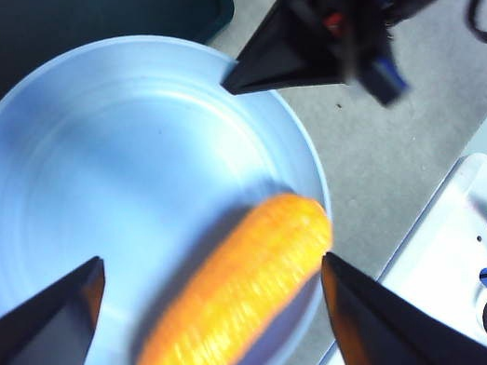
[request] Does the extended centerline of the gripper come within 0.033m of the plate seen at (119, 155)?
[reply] no
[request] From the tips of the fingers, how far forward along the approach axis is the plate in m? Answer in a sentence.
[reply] The plate lies ahead of the gripper tips, along the gripper axis, by 0.126m.
